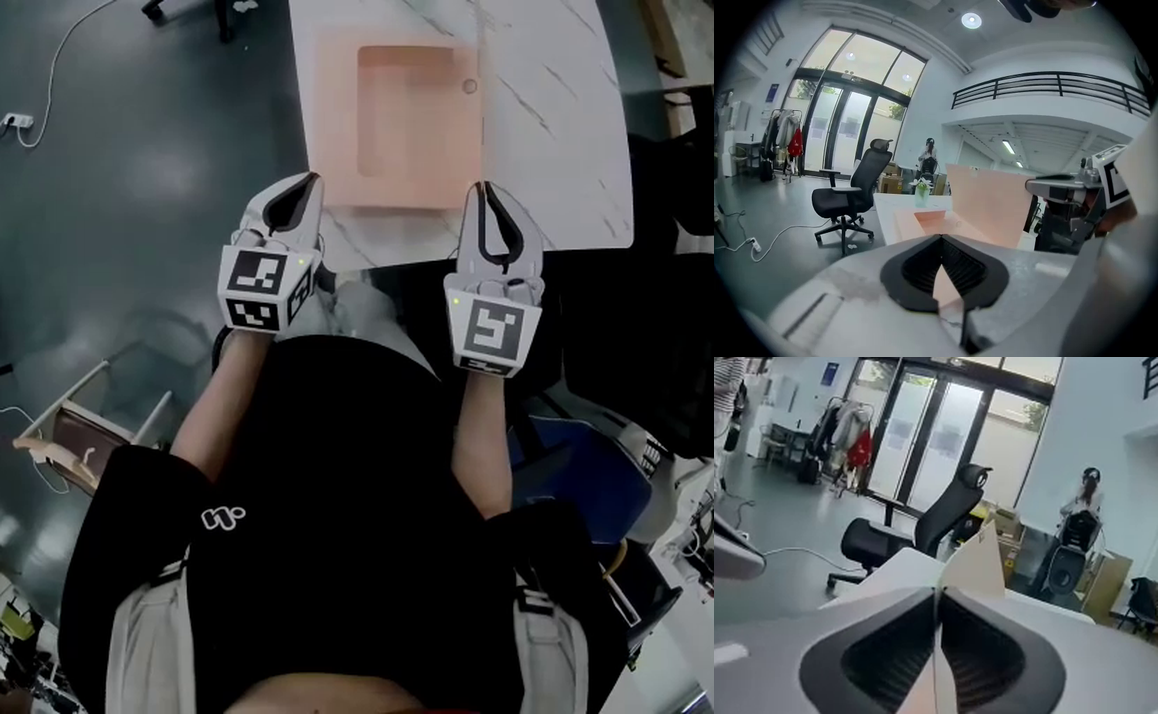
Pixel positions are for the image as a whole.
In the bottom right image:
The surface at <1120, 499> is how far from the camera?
238.1 cm
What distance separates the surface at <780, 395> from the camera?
287.5 cm
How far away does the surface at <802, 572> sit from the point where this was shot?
144.7 cm
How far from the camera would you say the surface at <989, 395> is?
270.3 cm
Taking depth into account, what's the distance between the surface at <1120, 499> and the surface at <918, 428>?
320.0 cm
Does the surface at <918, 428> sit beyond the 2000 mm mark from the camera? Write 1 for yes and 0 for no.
1
